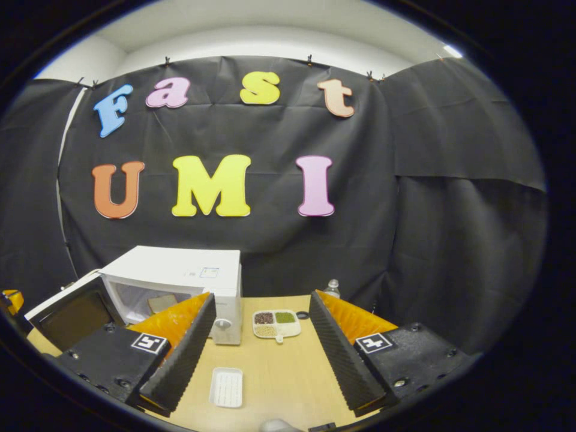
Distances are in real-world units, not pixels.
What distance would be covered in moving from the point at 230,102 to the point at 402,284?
4.253 feet

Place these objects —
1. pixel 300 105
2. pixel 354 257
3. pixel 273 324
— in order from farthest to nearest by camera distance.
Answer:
1. pixel 354 257
2. pixel 300 105
3. pixel 273 324

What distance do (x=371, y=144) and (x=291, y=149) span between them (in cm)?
42.8

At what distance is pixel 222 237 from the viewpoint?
0.78 m

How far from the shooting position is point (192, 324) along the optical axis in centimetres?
8.6

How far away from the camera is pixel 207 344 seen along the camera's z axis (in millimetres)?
402

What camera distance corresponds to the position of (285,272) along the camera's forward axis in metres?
0.85

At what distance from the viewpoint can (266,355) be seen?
0.40 metres

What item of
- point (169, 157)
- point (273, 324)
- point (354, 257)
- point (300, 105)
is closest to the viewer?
point (273, 324)

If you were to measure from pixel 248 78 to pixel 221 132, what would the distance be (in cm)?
37.5

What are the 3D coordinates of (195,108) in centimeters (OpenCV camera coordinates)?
(-38.5, -55.4, 65.2)

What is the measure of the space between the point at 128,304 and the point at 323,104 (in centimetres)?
123.3

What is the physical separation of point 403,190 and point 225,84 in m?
1.05

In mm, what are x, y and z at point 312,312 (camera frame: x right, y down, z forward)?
(23, 87, 136)

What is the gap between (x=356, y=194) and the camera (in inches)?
34.32

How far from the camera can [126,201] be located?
2.073 ft

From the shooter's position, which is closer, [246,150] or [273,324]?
[273,324]

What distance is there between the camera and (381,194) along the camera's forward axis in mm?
901

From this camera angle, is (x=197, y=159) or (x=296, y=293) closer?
(x=197, y=159)

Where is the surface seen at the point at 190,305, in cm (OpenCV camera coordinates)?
(-6.7, 7.4, 11.1)

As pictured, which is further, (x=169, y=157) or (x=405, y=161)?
(x=405, y=161)

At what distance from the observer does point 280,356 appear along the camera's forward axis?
15.65 inches

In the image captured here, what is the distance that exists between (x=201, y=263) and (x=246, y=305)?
291mm
